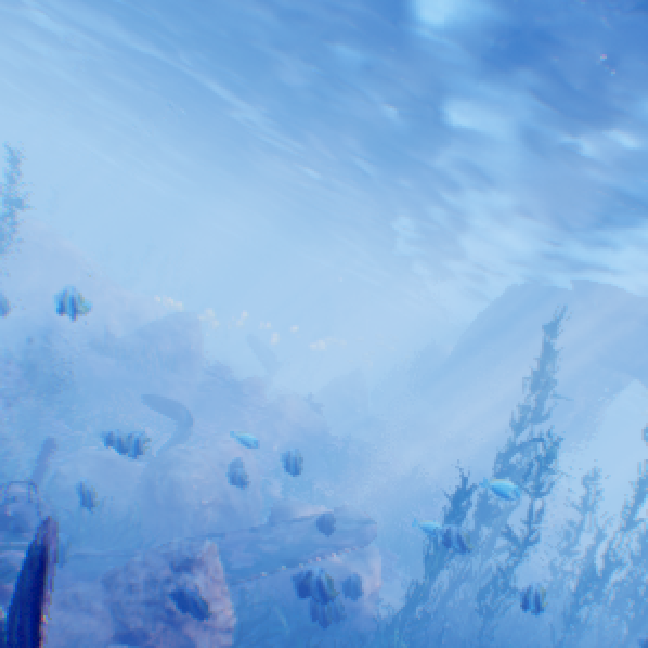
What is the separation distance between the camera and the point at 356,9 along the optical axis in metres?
16.9

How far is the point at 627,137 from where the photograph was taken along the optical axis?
16029mm

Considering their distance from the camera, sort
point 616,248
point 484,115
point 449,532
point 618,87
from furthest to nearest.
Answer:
point 616,248 > point 484,115 > point 618,87 > point 449,532

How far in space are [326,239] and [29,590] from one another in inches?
1914

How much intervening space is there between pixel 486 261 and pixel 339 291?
39.3 meters

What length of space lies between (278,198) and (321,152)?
1545cm

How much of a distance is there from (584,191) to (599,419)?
18.9 m

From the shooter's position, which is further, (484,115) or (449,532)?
(484,115)

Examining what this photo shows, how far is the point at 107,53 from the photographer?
3084 centimetres

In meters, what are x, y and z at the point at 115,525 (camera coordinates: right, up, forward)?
(-4.45, -4.48, 15.41)

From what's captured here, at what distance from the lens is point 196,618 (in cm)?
958

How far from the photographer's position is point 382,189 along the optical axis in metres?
31.2

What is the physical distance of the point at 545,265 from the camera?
101ft

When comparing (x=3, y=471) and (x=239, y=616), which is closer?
(x=239, y=616)

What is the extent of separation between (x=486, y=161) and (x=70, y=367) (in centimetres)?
1644

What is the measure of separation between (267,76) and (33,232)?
50.6 feet

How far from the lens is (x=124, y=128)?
46211 mm

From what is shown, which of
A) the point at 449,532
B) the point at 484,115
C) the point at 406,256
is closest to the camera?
the point at 449,532

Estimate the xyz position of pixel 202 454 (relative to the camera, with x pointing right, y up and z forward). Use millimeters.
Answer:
(-2989, -3412, 17962)

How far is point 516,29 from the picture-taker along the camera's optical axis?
14.2 meters

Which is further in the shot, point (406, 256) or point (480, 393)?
point (406, 256)

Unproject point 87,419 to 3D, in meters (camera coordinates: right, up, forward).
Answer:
(-7.32, -3.22, 23.16)

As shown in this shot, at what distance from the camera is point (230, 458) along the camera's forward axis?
19.5 metres
